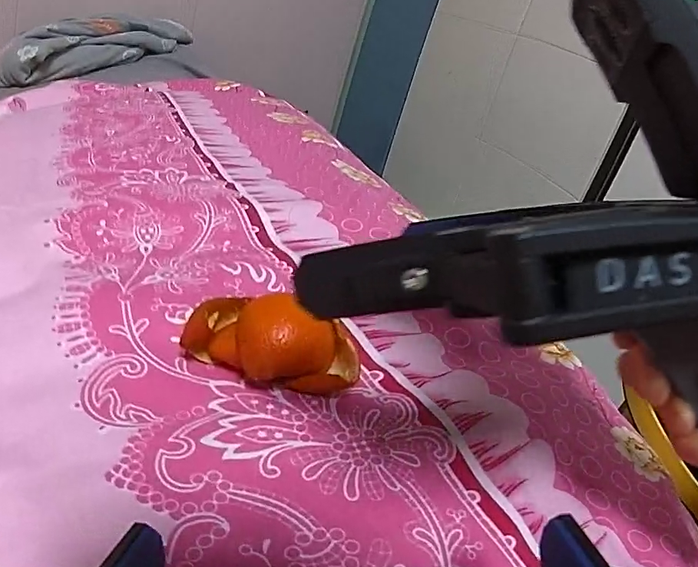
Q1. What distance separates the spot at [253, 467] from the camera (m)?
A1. About 0.151 m

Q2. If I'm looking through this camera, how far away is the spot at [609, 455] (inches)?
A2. About 8.5 in

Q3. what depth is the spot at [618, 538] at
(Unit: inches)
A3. About 6.3 in

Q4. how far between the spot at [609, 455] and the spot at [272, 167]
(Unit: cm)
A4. About 34.4 cm

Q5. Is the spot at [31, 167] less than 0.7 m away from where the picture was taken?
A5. Yes

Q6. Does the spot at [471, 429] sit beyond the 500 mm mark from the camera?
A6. No

